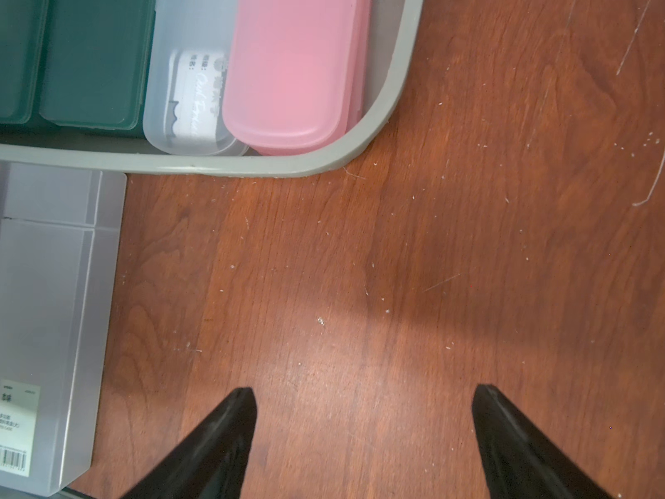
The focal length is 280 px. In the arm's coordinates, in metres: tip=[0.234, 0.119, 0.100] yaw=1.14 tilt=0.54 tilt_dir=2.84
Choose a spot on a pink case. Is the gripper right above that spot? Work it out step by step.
Pink case: at (300, 42)
Where the gripper would land: (381, 338)
Error right in the image ~ -0.043 m
Error up in the image ~ 0.158 m
Image right, in the arm's axes = (cos(yaw), sin(yaw)) = (cos(1.14), sin(1.14)) = (0.418, 0.909)
Image up, in the arm's axes = (-sin(yaw), cos(yaw)) = (-0.909, 0.418)
Move = error right * image right + error up * image up = -0.043 * (0.418, 0.909) + 0.158 * (-0.909, 0.418) = (-0.162, 0.027) m
New position = tip + move = (0.234, 0.119) + (-0.162, 0.027) = (0.072, 0.146) m
Length of the move = sqrt((-0.162)**2 + 0.027**2) = 0.164 m
Lined up (within 0.02 m)? 0.164 >= 0.02, so no
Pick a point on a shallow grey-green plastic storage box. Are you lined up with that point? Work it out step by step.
Shallow grey-green plastic storage box: at (106, 156)
Where the gripper would land: (381, 338)
Error right in the image ~ -0.141 m
Error up in the image ~ 0.097 m
Image right, in the arm's axes = (cos(yaw), sin(yaw)) = (cos(1.14), sin(1.14)) = (0.418, 0.909)
Image up, in the arm's axes = (-sin(yaw), cos(yaw)) = (-0.909, 0.418)
Move = error right * image right + error up * image up = -0.141 * (0.418, 0.909) + 0.097 * (-0.909, 0.418) = (-0.147, -0.088) m
New position = tip + move = (0.234, 0.119) + (-0.147, -0.088) = (0.087, 0.031) m
Length of the move = sqrt((-0.147)**2 + (-0.088)**2) = 0.171 m
Lined up (within 0.02 m)? 0.171 >= 0.02, so no
